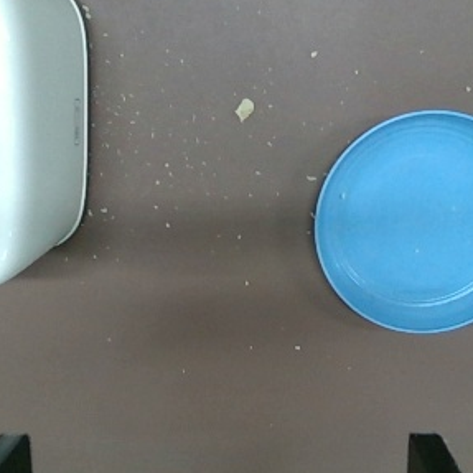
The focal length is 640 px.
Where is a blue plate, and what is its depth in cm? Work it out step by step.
Location: (430, 203)
Edges: (428, 111), (428, 332)
Size in pixels = 332 - 111 = 221 px
Real size ≈ 19.7 cm
Depth = focal length × real size / size in pixels = 640 × 19.7 / 221 = 57.0 cm
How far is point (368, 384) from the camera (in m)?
0.61
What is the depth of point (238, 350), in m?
0.60
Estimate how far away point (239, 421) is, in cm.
61.3
